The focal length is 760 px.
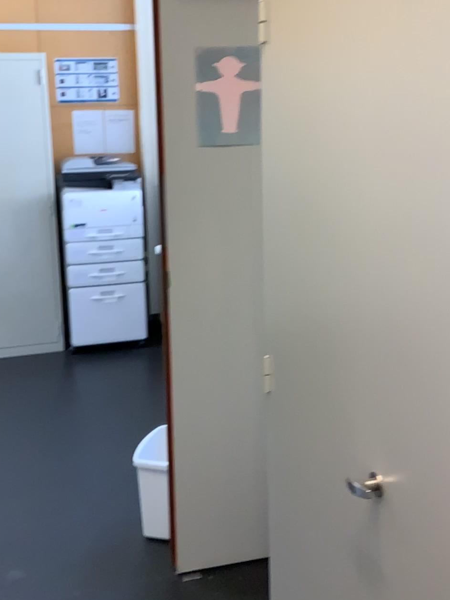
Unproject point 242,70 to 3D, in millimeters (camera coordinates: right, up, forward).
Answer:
(54, 717, 2344)

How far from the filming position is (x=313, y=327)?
1477 millimetres

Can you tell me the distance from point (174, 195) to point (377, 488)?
1.31 metres

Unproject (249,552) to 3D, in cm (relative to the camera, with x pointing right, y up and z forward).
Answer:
(8, -89, 276)

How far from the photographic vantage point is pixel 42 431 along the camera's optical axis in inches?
150

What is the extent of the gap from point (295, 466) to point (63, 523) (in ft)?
4.94

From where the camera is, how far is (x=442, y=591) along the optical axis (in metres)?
1.12

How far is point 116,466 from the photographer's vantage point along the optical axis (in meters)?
3.43

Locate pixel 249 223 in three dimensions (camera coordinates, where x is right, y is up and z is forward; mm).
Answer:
(78, 244, 2443)

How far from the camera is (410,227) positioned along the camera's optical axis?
43.3 inches

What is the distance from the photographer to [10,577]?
8.70 ft

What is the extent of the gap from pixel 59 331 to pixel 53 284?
31 centimetres

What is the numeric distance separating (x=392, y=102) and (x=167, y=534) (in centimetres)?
193

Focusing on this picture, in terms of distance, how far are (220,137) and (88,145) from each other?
265cm

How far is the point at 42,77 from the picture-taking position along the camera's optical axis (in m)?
4.56

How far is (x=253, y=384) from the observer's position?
8.61 ft

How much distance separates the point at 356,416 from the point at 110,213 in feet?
11.7

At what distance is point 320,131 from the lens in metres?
1.35
